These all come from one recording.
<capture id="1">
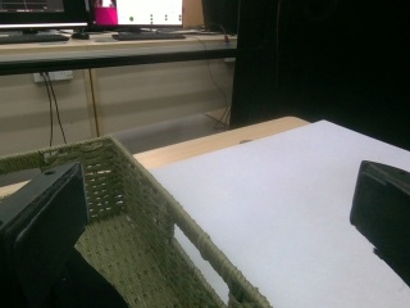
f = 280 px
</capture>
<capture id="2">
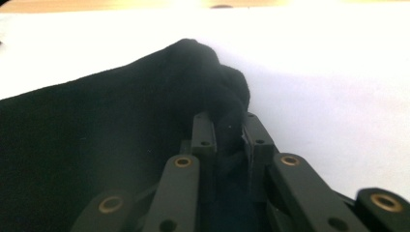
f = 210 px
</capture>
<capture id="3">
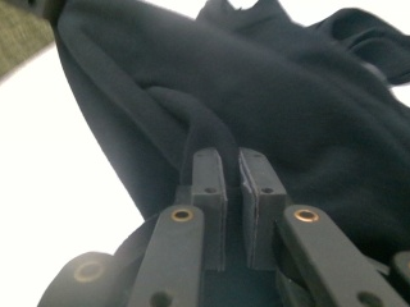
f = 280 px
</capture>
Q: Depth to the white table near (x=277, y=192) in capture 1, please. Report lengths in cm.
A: 45.7 centimetres.
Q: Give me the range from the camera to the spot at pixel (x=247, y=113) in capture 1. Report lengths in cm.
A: Close to 162.7 centimetres.
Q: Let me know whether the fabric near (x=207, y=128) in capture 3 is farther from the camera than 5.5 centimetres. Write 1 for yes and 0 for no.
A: 1
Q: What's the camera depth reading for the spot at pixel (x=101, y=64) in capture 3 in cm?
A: About 16.7 centimetres from the camera.
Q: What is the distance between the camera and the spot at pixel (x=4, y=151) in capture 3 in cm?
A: Somewhere near 25.5 centimetres.
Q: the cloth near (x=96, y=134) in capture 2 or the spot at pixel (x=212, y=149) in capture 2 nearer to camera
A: The spot at pixel (x=212, y=149) in capture 2 is closer.
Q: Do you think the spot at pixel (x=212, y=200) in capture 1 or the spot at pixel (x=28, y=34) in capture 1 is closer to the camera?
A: the spot at pixel (x=212, y=200) in capture 1
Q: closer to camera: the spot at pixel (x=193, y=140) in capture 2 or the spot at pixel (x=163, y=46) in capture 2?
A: The spot at pixel (x=193, y=140) in capture 2, I think.
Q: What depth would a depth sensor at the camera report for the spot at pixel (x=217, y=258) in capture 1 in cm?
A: 18.2 centimetres from the camera.
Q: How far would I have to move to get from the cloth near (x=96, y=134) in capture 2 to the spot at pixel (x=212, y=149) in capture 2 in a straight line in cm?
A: Close to 12.6 centimetres.
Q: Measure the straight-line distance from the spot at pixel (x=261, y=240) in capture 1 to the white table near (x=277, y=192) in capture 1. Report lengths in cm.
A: Estimated: 11.6 centimetres.
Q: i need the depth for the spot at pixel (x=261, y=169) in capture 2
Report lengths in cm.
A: Approximately 8.0 centimetres.
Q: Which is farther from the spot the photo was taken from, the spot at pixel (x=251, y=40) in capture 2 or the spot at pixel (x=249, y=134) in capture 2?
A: The spot at pixel (x=251, y=40) in capture 2 is the farther one.
